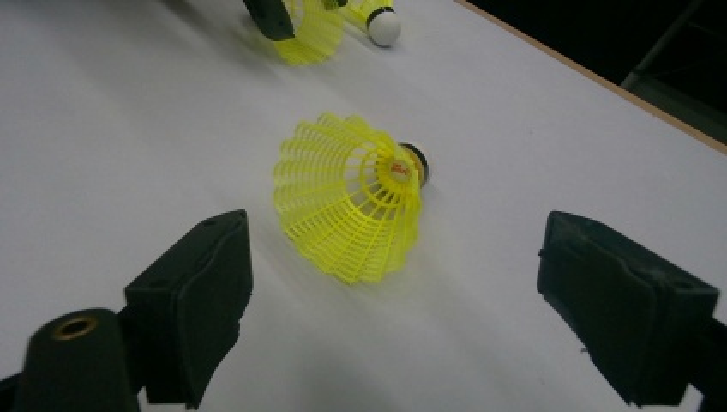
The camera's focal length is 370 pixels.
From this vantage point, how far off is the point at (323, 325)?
139 millimetres.
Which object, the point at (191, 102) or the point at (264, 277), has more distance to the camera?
The point at (191, 102).
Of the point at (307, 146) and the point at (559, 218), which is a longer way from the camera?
The point at (307, 146).
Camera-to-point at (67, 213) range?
143 millimetres.
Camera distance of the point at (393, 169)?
181 millimetres.
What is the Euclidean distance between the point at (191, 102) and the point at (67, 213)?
90 millimetres.
